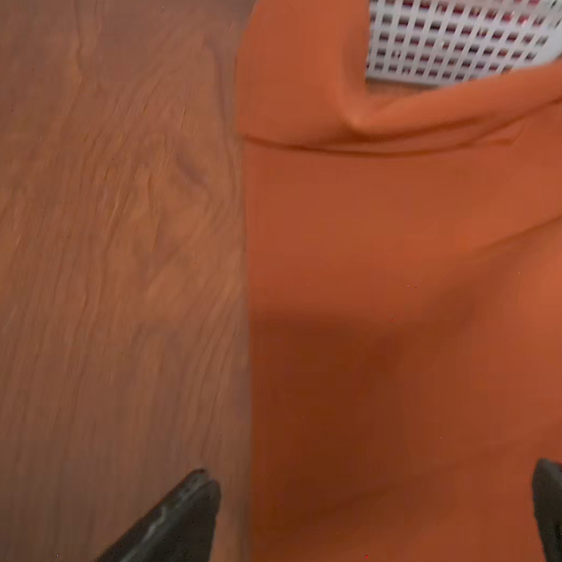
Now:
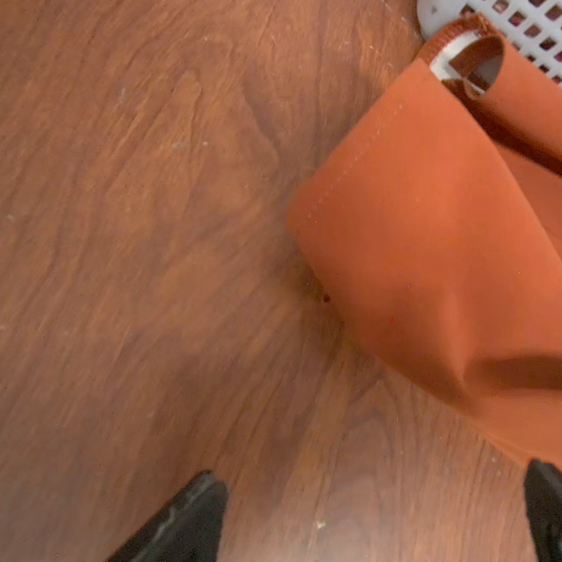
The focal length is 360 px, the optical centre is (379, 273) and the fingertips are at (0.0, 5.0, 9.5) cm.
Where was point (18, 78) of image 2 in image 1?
[50, 208]
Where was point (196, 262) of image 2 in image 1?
[166, 276]
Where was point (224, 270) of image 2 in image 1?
[185, 274]
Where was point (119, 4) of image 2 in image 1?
[94, 144]
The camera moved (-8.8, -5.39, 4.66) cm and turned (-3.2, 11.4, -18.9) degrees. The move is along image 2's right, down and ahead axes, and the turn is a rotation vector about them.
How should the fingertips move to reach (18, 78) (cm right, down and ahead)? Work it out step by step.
In image 1: (50, 208)
Lens distortion: small
Corrected for the turn = (50, 208) rotated by (3.2, -11.4, 18.9) degrees = (-65, 24)
Disparity in x = -65 - 18 = -83 px
Pixels from centre = -65 - 379 = -444 px
Depth = (focal length × move right - pixels from centre × move ahead) / disparity = (360 × (-8.8) - (-444) × 4.66) / (-83) = (-3168 - (-2069.04)) / (-83) = -1098.96 / (-83) = 13.2 cm
Right of the camera ≈ -13.3 cm
Down from the camera ≈ -6.7 cm
From the fingertips = (right, down, depth) - fingertips = (-13.3, -6.7, 13.2) - (0.0, 5.0, 9.5) = (-13.3, -11.7, 3.7) cm
Between the fingers? no
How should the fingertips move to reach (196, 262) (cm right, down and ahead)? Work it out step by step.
In image 1: (166, 276)
Lens distortion: small
Corrected for the turn = (166, 276) rotated by (3.2, -11.4, 18.9) degrees = (71, 162)
Disparity in x = 71 - 196 = -125 px
Pixels from centre = 71 - 379 = -308 px
Depth = (focal length × move right - pixels from centre × move ahead) / disparity = (360 × (-8.8) - (-308) × 4.66) / (-125) = (-3168 - (-1435.28)) / (-125) = -1732.72 / (-125) = 13.9 cm
Right of the camera = (x - centre x) × depth / focal length = (196 - 379) × 13.9 / 360 = -7.1 cm
Down from the camera = (y - centre y) × depth / focal length = (262 - 273) × 13.9 / 360 = -0.4 cm
From the fingertips = (right, down, depth) - fingertips = (-7.1, -0.4, 13.9) - (0.0, 5.0, 9.5) = (-7.1, -5.4, 4.4) cm
Between the fingers? no
